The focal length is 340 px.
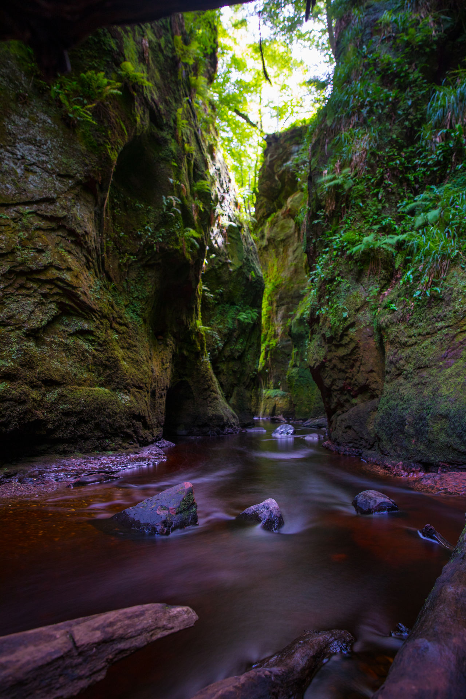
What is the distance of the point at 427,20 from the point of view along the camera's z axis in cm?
756

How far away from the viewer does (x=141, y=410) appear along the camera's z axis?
7047 mm

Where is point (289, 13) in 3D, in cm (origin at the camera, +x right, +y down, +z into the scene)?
(79, -475, 482)

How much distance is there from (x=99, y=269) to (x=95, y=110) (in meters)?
2.64

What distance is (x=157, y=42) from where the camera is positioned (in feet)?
27.4

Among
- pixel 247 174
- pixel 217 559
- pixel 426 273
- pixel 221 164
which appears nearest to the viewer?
pixel 217 559

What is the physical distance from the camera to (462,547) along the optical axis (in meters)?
1.74

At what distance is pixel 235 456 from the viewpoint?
750 cm

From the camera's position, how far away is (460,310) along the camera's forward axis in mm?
5059

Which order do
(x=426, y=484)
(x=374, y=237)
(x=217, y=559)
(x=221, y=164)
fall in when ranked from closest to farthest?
1. (x=217, y=559)
2. (x=426, y=484)
3. (x=374, y=237)
4. (x=221, y=164)

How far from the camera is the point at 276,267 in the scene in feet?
80.1

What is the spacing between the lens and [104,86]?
5.77 metres

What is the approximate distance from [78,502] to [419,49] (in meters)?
11.0

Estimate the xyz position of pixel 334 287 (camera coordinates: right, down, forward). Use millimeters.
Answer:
(2384, -1446, 8008)

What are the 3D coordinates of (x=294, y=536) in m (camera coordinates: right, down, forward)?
(0.55, 1.68, 3.08)

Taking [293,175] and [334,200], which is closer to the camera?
[334,200]

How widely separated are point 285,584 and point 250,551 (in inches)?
22.0

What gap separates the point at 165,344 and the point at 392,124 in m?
7.41

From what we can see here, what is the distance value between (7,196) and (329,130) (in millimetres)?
8004

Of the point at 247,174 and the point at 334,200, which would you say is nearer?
the point at 334,200

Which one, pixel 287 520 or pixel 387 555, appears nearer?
pixel 387 555

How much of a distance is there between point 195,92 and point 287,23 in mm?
6141

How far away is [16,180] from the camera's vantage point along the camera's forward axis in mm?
4836
